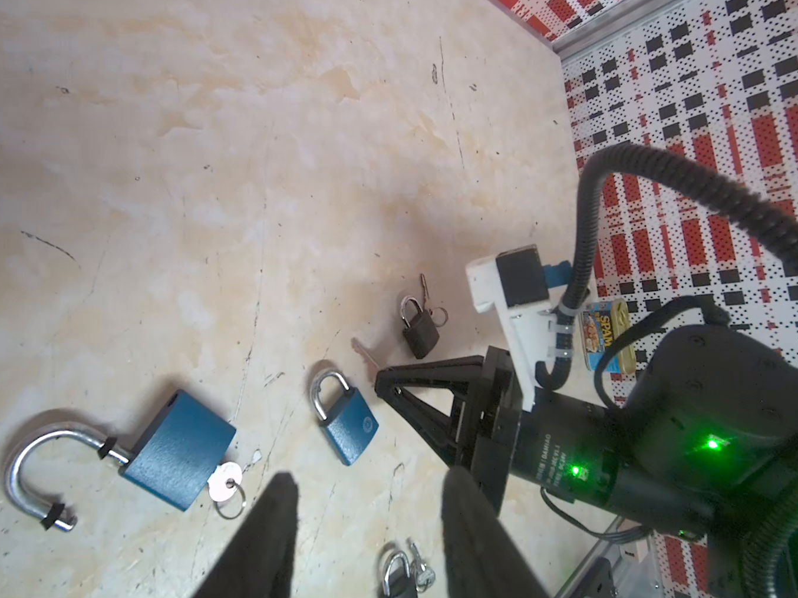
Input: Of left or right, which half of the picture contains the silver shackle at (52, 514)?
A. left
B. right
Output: A. left
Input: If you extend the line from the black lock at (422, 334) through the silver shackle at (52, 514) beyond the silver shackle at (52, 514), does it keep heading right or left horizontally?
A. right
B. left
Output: B. left
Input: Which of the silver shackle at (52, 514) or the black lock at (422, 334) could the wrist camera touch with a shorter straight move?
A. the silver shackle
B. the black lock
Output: A. the silver shackle
